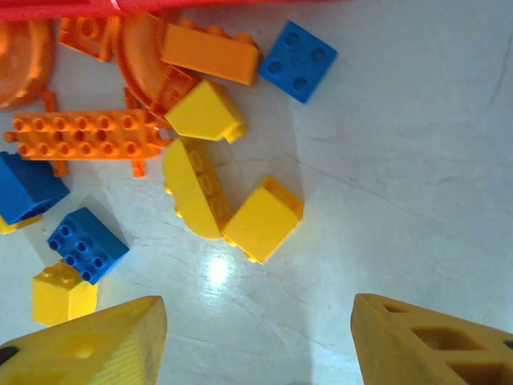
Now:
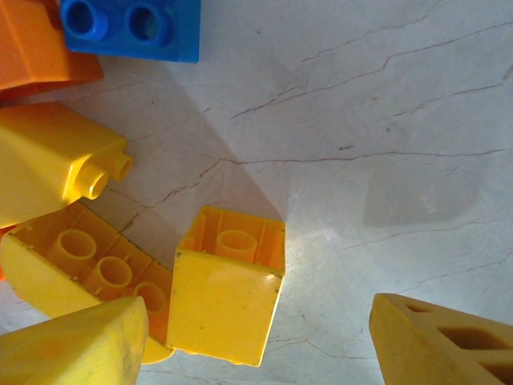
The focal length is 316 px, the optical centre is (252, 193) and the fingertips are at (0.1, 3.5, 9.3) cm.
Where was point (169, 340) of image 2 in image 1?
[225, 230]
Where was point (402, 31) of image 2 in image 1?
[403, 139]
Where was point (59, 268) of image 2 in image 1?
[192, 167]
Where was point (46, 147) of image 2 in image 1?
[228, 110]
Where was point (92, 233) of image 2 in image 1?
[202, 160]
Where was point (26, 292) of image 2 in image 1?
[168, 172]
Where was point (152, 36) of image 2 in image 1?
[299, 89]
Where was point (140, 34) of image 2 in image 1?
[295, 86]
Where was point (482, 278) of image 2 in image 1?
[389, 281]
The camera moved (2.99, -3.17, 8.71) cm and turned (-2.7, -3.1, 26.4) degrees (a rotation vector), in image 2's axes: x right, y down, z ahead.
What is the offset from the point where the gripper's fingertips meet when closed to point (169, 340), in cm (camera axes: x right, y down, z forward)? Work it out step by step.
In image 1: (225, 230)
Lens distortion: small
Corrected for the turn = (225, 230) rotated by (2.7, 3.1, -26.4) degrees = (257, 220)
Disparity in y = 220 − 340 = -120 px
Pixels from centre = 220 − 193 = 27 px
Depth = (focal length × move down − pixels from centre × move ahead) / disparity = (316 × (-3.17) − 27 × 8.71) / (-120) = (-1001.72 − 235.17) / (-120) = -1236.89 / (-120) = 10.3 cm
Right of the camera = (x − centre x) × depth / focal length = (169 − 252) × 10.3 / 316 = -2.7 cm
Down from the camera = (y − centre y) × depth / focal length = (340 − 193) × 10.3 / 316 = 4.8 cm
Offset = (right, down, depth) − fingertips = (-2.7, 4.8, 10.3) − (0.1, 3.5, 9.3) = (-2.8, 1.3, 1.0) cm
Is that point where the fingertips would close? maybe
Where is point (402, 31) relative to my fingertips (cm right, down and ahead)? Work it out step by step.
In image 1: (403, 139)
Lens distortion: small
Corrected for the turn = (403, 139) rotated by (2.7, 3.1, -26.4) degrees = (381, 54)
Disparity in y = 54 − 31 = 23 px
Pixels from centre = 54 − 193 = -139 px
Depth = (focal length × move down − pixels from centre × move ahead) / disparity = (316 × (-3.17) − (-139) × 8.71) / 23 = (-1001.72 − (-1210.69)) / 23 = 208.97 / 23 = 9.1 cm
Right of the camera = (x − centre x) × depth / focal length = (402 − 252) × 9.1 / 316 = 4.3 cm
Down from the camera = (y − centre y) × depth / focal length = (31 − 193) × 9.1 / 316 = -4.7 cm
Offset = (right, down, depth) − fingertips = (4.3, -4.7, 9.1) − (0.1, 3.5, 9.3) = (4.2, -8.2, -0.2) cm
Is that point where the fingertips would close? no
